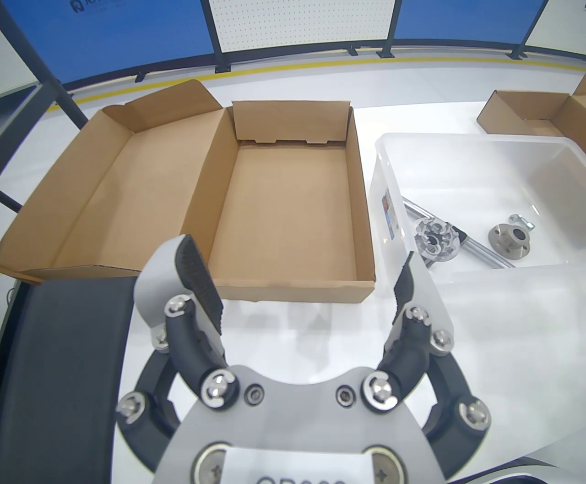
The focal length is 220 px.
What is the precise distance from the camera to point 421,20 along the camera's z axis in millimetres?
1269

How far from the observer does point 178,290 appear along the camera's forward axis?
0.09 m

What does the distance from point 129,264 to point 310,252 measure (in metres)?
0.23

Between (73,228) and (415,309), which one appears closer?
(415,309)

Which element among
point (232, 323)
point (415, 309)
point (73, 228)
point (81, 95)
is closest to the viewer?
point (415, 309)

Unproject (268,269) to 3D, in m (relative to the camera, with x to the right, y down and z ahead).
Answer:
(-0.022, 0.036, 0.297)

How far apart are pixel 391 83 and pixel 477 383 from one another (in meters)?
1.67

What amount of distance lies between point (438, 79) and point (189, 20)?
1.56 metres

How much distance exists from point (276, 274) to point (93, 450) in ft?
0.92

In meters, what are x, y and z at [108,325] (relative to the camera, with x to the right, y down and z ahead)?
(-0.225, 0.106, 0.270)

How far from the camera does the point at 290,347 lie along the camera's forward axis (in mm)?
252

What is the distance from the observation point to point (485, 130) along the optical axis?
1.312ft

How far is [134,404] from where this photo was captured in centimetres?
6.8

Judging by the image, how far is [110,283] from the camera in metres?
0.29

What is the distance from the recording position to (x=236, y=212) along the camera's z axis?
34.5cm

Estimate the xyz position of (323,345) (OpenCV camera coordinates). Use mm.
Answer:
(46, 118, 251)

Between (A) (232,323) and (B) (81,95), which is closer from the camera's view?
(A) (232,323)

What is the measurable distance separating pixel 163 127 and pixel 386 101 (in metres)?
1.34

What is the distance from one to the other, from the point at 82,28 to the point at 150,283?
190.3 cm

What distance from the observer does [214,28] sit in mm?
1239

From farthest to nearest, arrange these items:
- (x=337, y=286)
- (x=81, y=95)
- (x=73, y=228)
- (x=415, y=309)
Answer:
(x=81, y=95)
(x=73, y=228)
(x=337, y=286)
(x=415, y=309)

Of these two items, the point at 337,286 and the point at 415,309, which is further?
the point at 337,286

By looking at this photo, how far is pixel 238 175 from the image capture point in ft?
1.24
